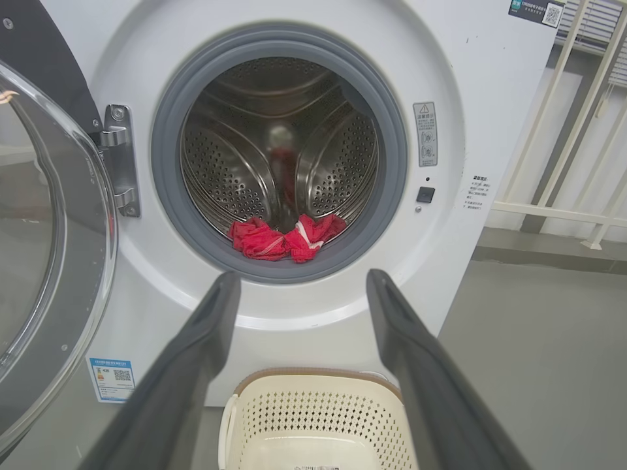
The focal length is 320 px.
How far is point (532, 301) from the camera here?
1.069 m

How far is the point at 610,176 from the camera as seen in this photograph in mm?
1316

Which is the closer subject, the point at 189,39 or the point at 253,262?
the point at 189,39

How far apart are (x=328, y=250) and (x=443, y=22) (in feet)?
1.056

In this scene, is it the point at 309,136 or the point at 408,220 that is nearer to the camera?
the point at 408,220

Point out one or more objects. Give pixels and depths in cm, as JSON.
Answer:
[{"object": "empty cream basket", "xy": [314, 424], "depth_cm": 55.4}, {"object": "white railing", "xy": [621, 130], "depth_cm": 121.0}, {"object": "washing machine", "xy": [471, 117], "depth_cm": 37.8}]

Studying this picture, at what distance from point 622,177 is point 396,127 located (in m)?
1.489

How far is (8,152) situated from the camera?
0.230 meters

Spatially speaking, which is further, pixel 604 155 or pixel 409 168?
pixel 604 155

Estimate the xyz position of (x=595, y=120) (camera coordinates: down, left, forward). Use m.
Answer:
(-0.443, -1.094, 1.198)

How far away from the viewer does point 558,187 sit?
1.386m

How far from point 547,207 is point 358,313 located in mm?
1412

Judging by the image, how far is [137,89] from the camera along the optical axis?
0.341 meters

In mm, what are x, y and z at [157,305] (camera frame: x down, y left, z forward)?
(103, 226, 452)

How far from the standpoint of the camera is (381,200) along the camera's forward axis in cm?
43.2

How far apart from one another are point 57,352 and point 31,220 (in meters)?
0.116

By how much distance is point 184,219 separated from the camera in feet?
1.367

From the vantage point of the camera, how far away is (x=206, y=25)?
1.049ft
